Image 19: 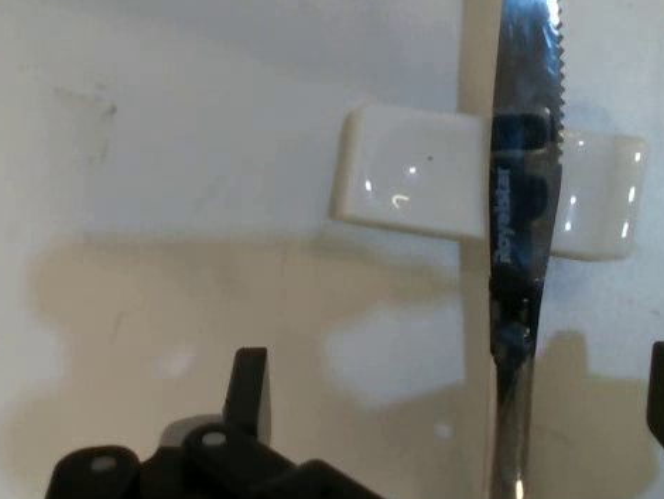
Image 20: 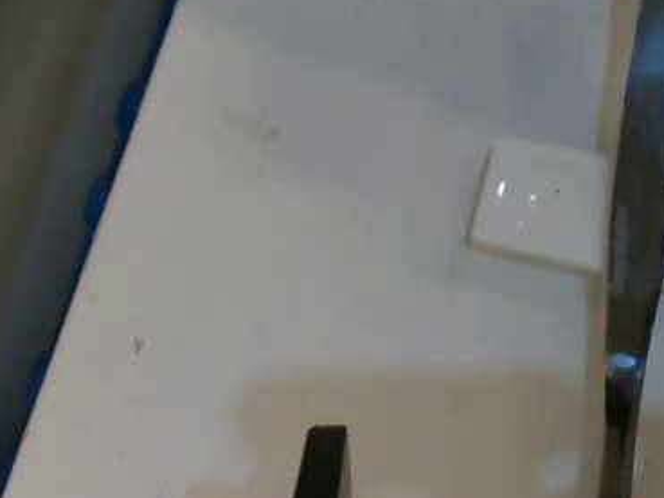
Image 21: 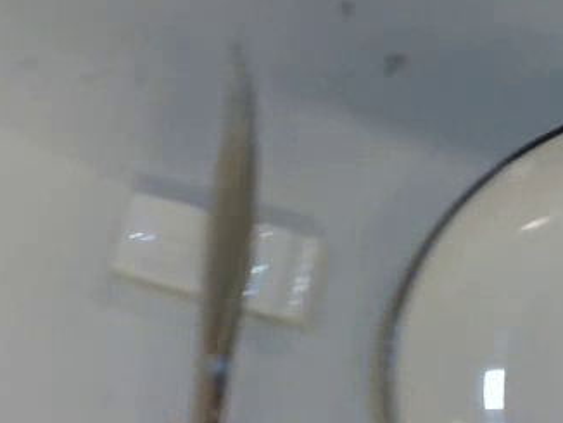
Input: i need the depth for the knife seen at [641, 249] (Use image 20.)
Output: approx. 283 mm
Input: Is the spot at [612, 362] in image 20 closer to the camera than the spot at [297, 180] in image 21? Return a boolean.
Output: true
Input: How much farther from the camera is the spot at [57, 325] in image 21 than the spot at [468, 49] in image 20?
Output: 69 mm
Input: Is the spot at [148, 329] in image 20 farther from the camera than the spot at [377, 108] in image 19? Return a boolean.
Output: true
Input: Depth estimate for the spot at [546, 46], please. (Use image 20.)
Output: approx. 312 mm
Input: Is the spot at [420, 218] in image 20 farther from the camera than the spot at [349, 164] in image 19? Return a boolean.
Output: true
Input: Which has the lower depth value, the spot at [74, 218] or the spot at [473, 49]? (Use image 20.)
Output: the spot at [473, 49]
